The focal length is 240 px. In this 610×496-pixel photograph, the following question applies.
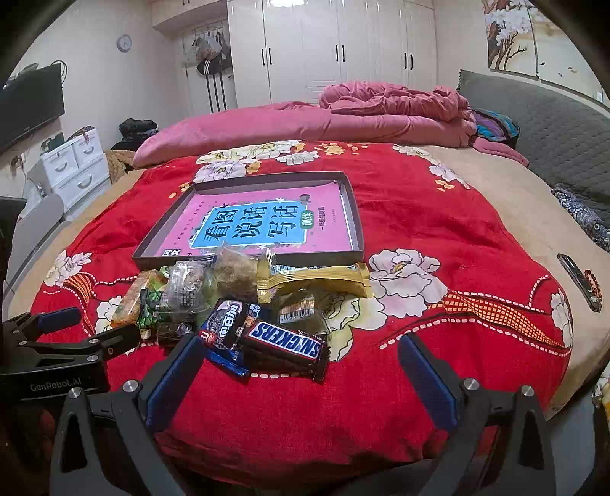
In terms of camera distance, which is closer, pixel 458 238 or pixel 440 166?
pixel 458 238

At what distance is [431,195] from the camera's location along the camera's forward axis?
0.367m

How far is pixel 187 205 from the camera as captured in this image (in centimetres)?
40.3

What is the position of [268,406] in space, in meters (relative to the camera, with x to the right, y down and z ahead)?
(-0.027, 0.109, 0.160)

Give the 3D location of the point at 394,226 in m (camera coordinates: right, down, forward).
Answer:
(0.135, -0.061, 0.324)

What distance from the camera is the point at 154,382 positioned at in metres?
0.065

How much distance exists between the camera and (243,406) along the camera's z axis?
16.0 cm

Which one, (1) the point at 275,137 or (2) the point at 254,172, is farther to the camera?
(1) the point at 275,137

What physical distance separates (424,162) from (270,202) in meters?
0.398

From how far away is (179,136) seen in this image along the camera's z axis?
681mm

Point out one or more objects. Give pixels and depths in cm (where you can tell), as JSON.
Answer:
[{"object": "grey headboard", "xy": [534, 126]}, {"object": "gold wrapper", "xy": [317, 281], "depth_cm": 20.7}, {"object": "box", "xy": [357, 225], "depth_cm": 29.0}, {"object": "pink quilt", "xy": [381, 111], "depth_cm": 70.0}]

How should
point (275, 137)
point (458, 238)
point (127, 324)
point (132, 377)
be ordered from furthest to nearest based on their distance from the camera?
point (275, 137) → point (458, 238) → point (132, 377) → point (127, 324)

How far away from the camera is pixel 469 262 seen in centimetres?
24.9

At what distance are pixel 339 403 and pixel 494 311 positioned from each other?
19.3cm

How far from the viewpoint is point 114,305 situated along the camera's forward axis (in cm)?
23.2

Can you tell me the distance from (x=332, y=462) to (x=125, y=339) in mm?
182

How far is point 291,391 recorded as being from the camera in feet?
0.546

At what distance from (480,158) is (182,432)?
48.26 inches
